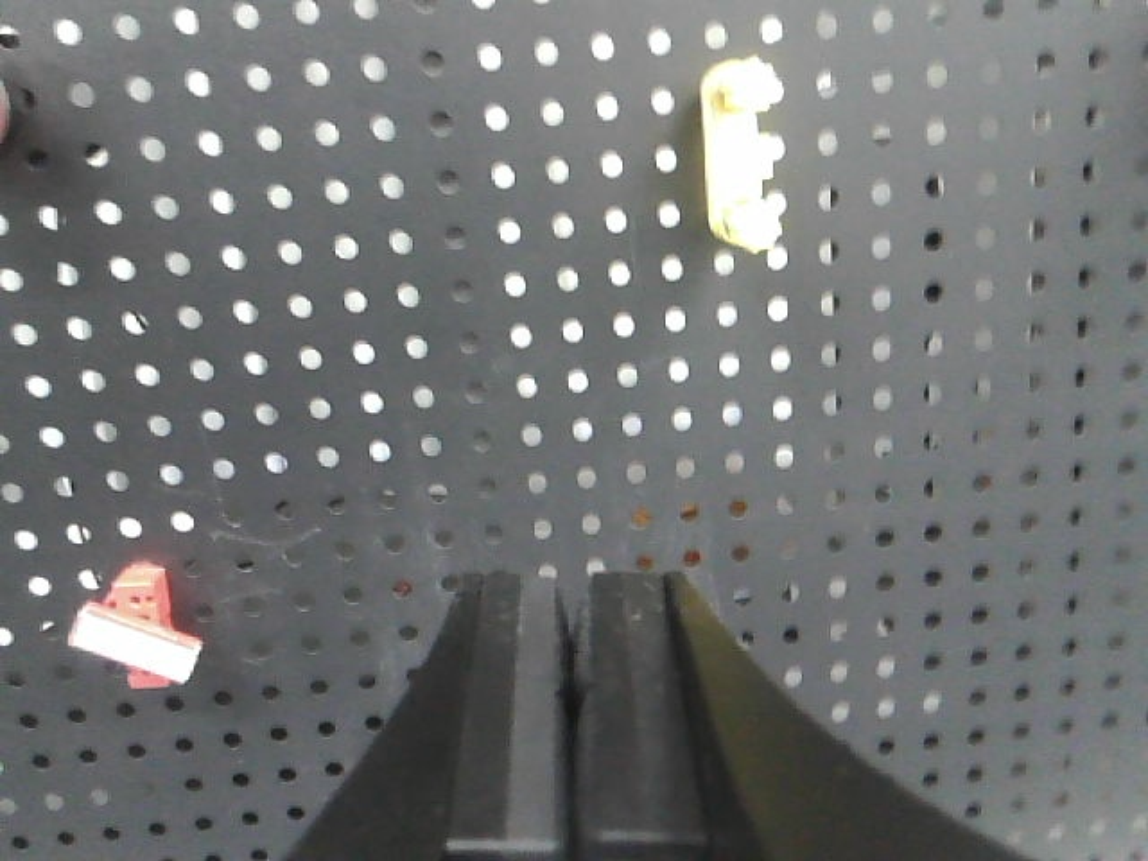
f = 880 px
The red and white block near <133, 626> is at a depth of 10.7 inches.
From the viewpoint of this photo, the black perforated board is 10.4 inches away.
